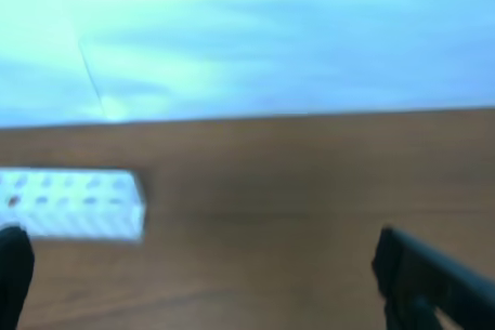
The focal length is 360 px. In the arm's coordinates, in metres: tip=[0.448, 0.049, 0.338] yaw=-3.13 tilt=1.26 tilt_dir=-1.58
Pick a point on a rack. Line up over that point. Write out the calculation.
Rack: pixel (60, 201)
Going straight down, the gripper lands: below the image
Offset right in the image ~ -0.174 m
Offset up in the image ~ 0.143 m
Image right, in the arm's axes = (cos(yaw), sin(yaw)) = (cos(-3.13), sin(-3.13)) = (-1.000, -0.012)
Image up, in the arm's axes = (-sin(yaw), cos(yaw)) = (0.012, -1.000)
Move = offset right * image right + offset up * image up = -0.174 * (-1.000, -0.012) + 0.143 * (0.012, -1.000) = (0.176, -0.141) m
Goal = tip + move = (0.448, 0.049) + (0.176, -0.141) = (0.624, -0.092) m
Length of the move = sqrt(0.176**2 + (-0.141)**2) = 0.226 m
Already lined up (within 0.02 m)? 0.226 >= 0.02, so no
